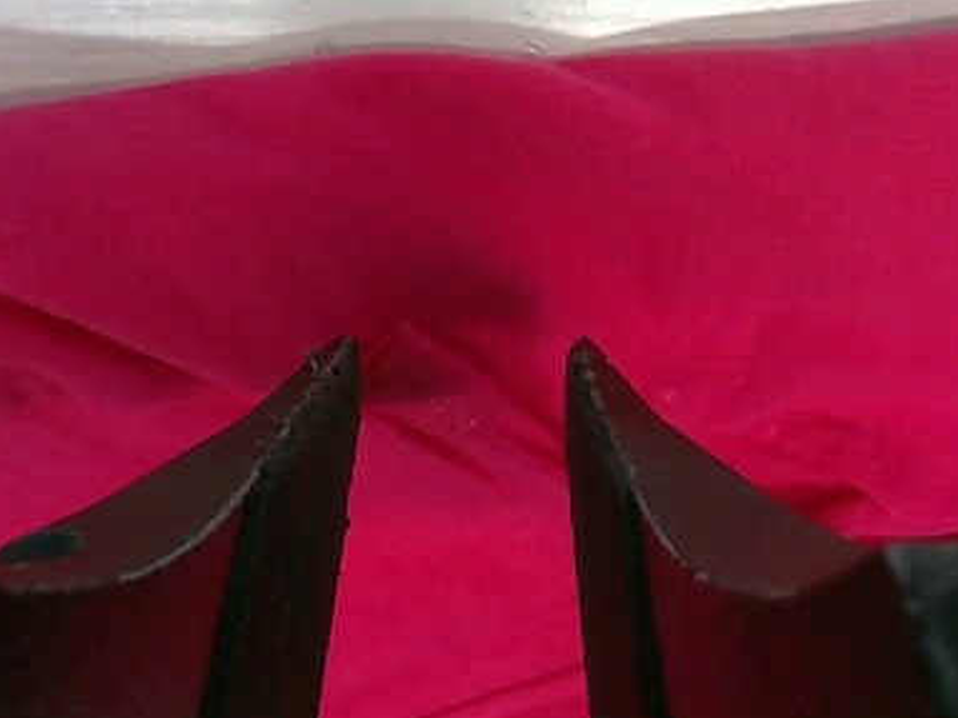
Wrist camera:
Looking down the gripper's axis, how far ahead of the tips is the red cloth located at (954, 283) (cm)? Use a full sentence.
The red cloth located at (954, 283) lies ahead of the gripper tips, along the gripper axis, by 3.0 centimetres.

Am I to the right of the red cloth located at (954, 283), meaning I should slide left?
no

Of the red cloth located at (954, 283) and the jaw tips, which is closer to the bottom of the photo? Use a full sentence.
The jaw tips are closer to the bottom edge than the red cloth located at (954, 283).

